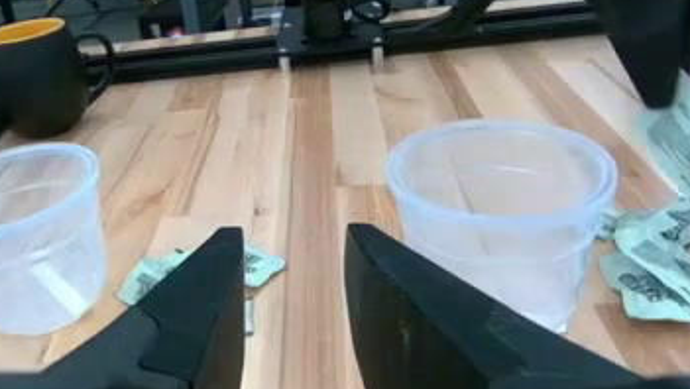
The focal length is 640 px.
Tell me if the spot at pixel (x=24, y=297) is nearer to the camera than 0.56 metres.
yes

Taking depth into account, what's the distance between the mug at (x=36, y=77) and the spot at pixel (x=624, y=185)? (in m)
0.506

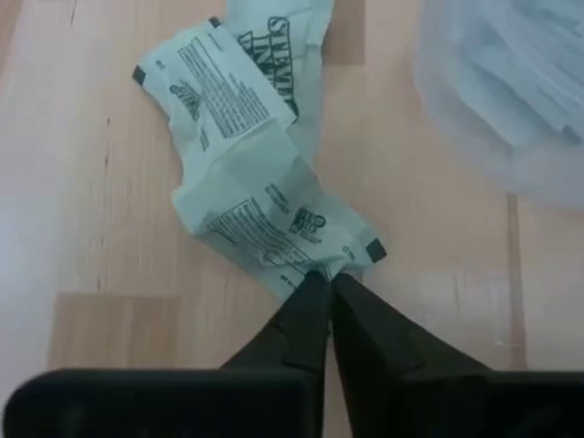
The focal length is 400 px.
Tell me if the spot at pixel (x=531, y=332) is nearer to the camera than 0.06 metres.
no

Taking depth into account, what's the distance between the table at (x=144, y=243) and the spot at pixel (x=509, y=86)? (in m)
0.102

